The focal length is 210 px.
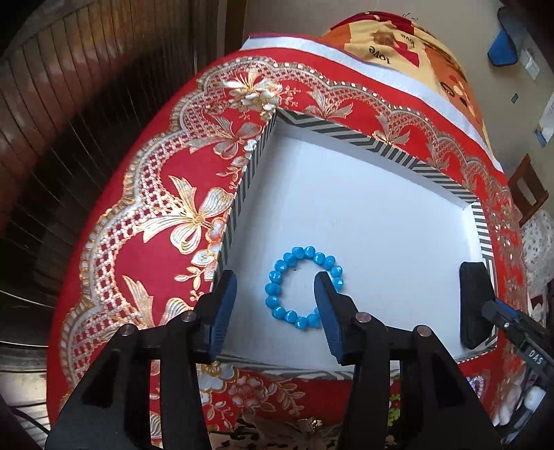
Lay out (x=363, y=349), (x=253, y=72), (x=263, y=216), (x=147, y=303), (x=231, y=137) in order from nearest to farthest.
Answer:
(x=363, y=349) → (x=147, y=303) → (x=263, y=216) → (x=231, y=137) → (x=253, y=72)

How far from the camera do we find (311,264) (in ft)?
0.55

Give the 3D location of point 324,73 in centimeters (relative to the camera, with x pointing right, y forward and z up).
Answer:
(8.1, 27.2, 24.7)

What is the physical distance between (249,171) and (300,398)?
18.2 centimetres

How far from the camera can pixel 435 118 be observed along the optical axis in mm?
278

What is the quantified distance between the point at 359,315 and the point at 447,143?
0.41 m

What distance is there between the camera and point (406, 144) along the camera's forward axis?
27.3cm

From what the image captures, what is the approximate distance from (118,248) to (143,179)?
0.242 ft

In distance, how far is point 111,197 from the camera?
16.8 cm

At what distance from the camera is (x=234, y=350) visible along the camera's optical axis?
13.1cm

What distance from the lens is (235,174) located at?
0.653 ft

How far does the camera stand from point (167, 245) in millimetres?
160

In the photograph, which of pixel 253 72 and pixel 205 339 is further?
pixel 253 72

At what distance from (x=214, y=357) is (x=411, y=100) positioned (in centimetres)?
44.2

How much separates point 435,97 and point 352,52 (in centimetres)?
18.9

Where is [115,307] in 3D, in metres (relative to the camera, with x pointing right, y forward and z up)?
(-0.129, 0.129, -0.066)

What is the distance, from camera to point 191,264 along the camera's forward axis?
0.16 metres

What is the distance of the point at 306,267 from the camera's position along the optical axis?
16.7cm

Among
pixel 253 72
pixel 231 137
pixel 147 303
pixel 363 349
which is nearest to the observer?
pixel 363 349

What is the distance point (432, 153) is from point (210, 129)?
35.2cm

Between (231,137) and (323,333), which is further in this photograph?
(231,137)

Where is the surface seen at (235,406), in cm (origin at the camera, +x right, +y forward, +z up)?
(-2.8, 11.4, -13.2)

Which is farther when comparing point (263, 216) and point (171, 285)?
point (263, 216)
